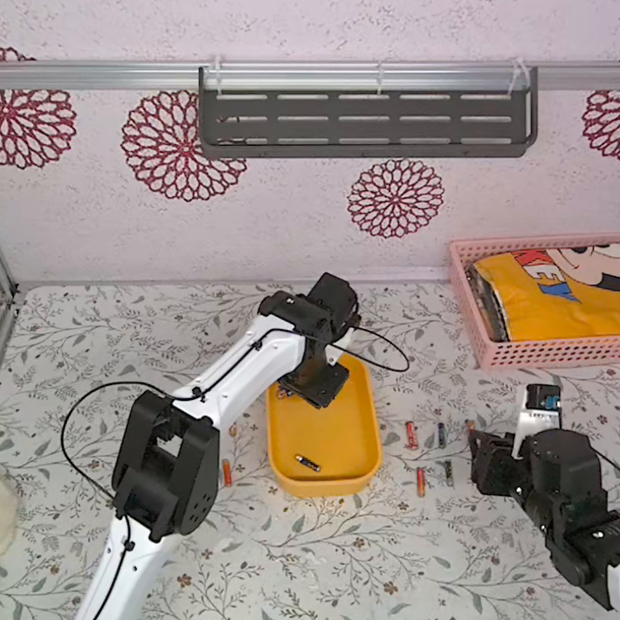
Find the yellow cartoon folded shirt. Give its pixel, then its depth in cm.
(570, 292), 113.2 cm
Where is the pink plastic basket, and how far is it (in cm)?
(529, 299), 109.1 cm
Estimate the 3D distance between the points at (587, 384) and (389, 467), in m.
0.385
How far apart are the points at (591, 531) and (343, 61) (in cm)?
70.8
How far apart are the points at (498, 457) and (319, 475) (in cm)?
29.4
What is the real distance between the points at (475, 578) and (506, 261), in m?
0.565
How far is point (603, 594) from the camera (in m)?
0.609
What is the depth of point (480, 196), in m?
1.152
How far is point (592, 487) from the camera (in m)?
0.656
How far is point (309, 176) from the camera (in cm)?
111.6
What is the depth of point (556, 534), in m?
0.661
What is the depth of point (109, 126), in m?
1.030
